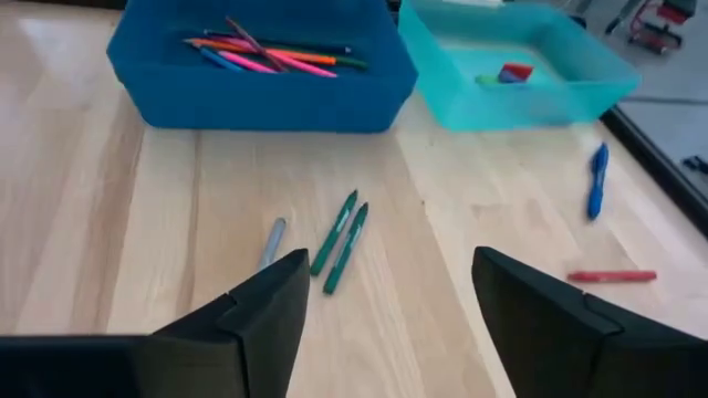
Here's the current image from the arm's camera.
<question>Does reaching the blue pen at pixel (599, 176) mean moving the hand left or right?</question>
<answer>right</answer>
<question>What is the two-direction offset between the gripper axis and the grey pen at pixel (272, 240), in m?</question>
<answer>left by 0.073, down by 0.065</answer>
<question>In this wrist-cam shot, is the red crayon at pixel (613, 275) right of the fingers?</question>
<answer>yes</answer>
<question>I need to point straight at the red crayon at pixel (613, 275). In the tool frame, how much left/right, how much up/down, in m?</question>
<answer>right by 0.212, down by 0.113</answer>
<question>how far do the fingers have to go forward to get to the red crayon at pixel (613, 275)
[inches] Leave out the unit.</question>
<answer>6.7</answer>
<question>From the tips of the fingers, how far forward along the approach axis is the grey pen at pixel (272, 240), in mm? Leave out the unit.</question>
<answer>144</answer>
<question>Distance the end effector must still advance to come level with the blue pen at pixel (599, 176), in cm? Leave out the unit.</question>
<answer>27.5</answer>
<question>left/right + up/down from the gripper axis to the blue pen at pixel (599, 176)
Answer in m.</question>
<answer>right by 0.252, down by 0.054</answer>
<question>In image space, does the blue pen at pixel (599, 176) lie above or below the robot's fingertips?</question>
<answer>above</answer>
